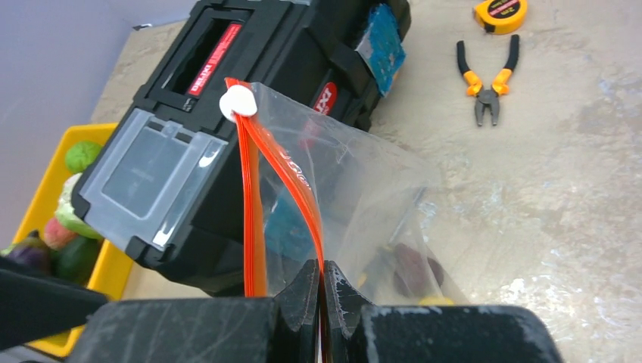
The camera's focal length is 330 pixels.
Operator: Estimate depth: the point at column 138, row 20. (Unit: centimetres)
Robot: About 82.3 centimetres.
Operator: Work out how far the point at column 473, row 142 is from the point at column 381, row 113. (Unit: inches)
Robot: The distance is about 5.2 inches.
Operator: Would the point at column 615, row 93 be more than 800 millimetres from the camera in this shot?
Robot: No.
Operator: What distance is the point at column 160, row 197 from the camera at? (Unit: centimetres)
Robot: Approximately 27.8 centimetres.
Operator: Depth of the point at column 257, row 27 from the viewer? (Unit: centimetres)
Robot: Somewhere near 31.4 centimetres.
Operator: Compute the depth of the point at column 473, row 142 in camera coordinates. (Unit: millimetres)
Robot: The depth is 412 millimetres.
